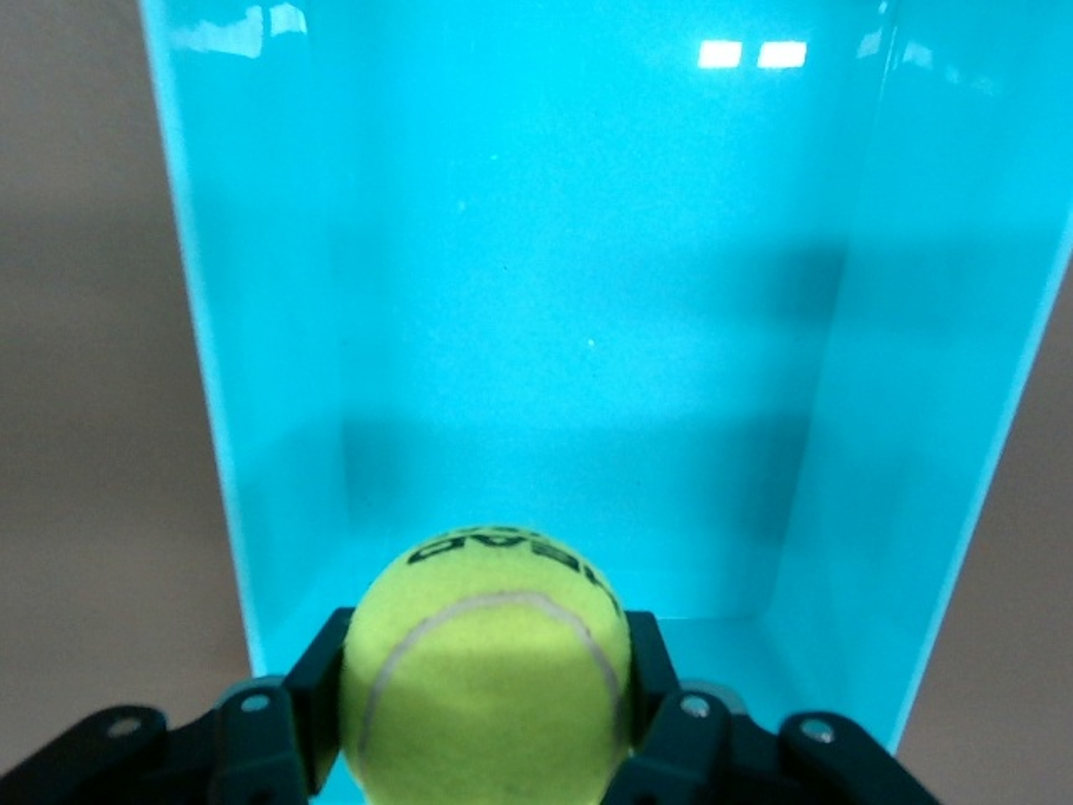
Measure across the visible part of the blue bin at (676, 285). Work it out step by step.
Actual size ≈ 23.4 cm
Edge pixels: (203, 373), (1026, 373)
Apparent size = 1026 - 203 = 823 px
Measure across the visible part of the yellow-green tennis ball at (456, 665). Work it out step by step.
Actual size ≈ 5.8 cm
Edge pixels: (342, 665), (629, 665)
Apparent size = 629 - 342 = 287 px
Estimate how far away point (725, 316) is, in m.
0.288
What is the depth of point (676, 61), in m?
0.248
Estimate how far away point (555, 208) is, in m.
0.267
